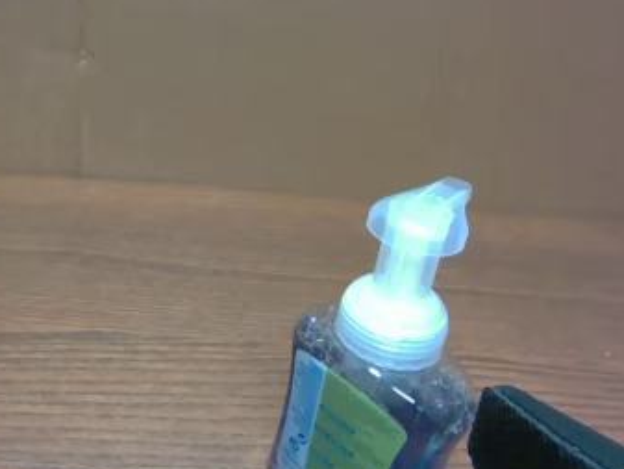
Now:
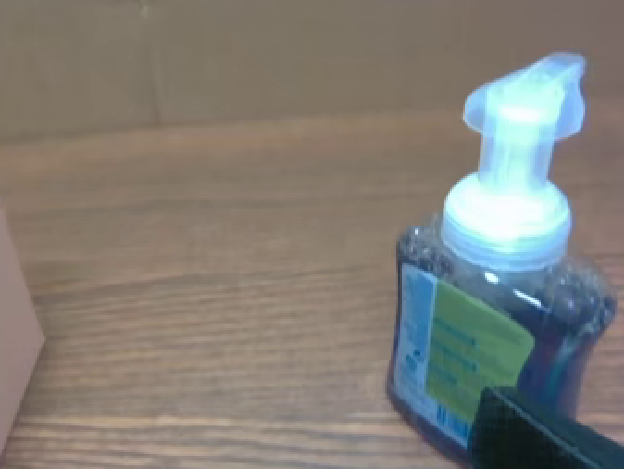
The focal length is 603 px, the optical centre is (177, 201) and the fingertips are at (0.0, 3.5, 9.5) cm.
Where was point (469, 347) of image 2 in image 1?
[349, 436]
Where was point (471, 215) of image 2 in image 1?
[363, 313]
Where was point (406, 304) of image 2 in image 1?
[296, 388]
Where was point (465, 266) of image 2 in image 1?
[353, 359]
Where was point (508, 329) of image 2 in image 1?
[384, 422]
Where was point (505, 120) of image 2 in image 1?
[401, 231]
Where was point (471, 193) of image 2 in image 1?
[366, 292]
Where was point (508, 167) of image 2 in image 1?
[400, 273]
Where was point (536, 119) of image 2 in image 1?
[427, 235]
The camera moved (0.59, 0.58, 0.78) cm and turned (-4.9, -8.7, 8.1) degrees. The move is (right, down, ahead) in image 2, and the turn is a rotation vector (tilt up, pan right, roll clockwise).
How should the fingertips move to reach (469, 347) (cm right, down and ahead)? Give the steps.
Same point in image 1: (349, 436)
Lens distortion: small
Without the rotation = (349, 436) rotated by (4.9, 8.7, -8.1) degrees = (476, 357)
Parallax in y = 357 − 347 = 10 px
Pixels from centre = 357 − 201 = 156 px
Depth = (focal length × move down − pixels from centre × move ahead) ÷ parallax = (603 × 0.58 − 156 × 0.78) ÷ 10 = (349.74 − 121.68) ÷ 10 = 228.06 ÷ 10 = 22.8 cm
Right of the camera = (x − centre x) × depth ÷ focal length = (469 − 177) × 22.8 ÷ 603 = 11.0 cm
Down from the camera = (y − centre y) × depth ÷ focal length = (347 − 201) × 22.8 ÷ 603 = 5.5 cm
Offset = (right, down, depth) − fingertips = (11.0, 5.5, 22.8) − (0.0, 3.5, 9.5) = (11.0, 2.0, 13.3) cm
Between the fingers? no
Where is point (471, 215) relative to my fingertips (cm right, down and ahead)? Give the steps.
Same point in image 1: (363, 313)
Lens distortion: small
Without the rotation = (363, 313) rotated by (4.9, 8.7, -8.1) degrees = (478, 230)
Parallax in y = 230 − 215 = 15 px
Pixels from centre = 230 − 201 = 29 px
Depth = (focal length × move down − pixels from centre × move ahead) ÷ parallax = (603 × 0.58 − 29 × 0.78) ÷ 15 = (349.74 − 22.62) ÷ 15 = 327.12 ÷ 15 = 21.8 cm
Right of the camera = (x − centre x) × depth ÷ focal length = (471 − 177) × 21.8 ÷ 603 = 10.6 cm
Down from the camera = (y − centre y) × depth ÷ focal length = (215 − 201) × 21.8 ÷ 603 = 0.5 cm
Offset = (right, down, depth) − fingertips = (10.6, 0.5, 21.8) − (0.0, 3.5, 9.5) = (10.6, -3.0, 12.3) cm
Between the fingers? no
